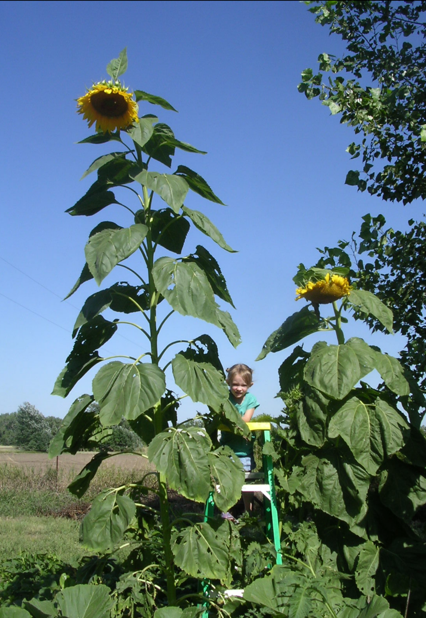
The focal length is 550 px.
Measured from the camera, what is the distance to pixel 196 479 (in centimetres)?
224

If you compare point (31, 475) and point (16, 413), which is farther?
point (16, 413)

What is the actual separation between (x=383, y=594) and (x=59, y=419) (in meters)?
15.4

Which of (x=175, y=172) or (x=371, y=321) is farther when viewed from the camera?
(x=371, y=321)

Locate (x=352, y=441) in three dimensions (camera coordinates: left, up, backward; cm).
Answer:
(-71, -68, -282)

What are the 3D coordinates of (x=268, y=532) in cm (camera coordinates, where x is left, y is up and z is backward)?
(-31, -126, -311)

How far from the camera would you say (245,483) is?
3346 mm

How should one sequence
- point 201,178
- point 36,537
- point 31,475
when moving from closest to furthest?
point 201,178
point 36,537
point 31,475

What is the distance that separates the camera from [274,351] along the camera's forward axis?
336cm

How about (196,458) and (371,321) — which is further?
(371,321)

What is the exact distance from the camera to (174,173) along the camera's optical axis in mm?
2848

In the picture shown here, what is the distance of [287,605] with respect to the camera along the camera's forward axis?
7.32ft

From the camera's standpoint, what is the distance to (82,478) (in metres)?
2.72

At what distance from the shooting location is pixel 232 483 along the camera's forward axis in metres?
2.43

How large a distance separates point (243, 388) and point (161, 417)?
158 cm

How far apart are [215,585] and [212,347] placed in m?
1.18

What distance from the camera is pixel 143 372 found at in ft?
7.86

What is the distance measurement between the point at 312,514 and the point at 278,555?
2.12ft

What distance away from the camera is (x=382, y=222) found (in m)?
3.84

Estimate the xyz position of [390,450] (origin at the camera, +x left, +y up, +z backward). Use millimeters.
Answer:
(-898, -716, -2783)

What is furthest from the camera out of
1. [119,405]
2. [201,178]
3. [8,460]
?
[8,460]

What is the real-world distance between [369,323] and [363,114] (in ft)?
4.77

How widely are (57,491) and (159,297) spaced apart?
5431 mm
